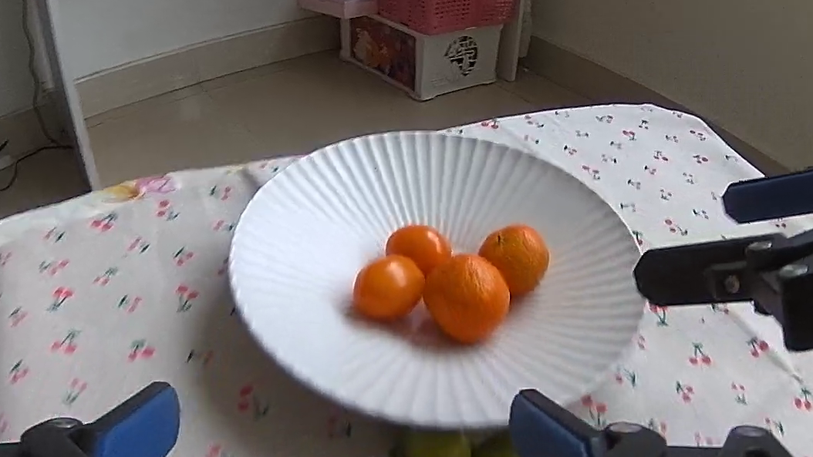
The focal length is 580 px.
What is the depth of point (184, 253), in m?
0.329
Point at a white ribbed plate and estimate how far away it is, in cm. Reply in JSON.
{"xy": [325, 216], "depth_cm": 32.2}
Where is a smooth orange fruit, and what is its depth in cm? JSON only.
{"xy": [467, 292], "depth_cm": 25.9}
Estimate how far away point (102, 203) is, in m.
0.366
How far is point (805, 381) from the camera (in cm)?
24.8
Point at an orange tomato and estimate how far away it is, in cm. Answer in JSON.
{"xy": [386, 285], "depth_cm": 27.2}
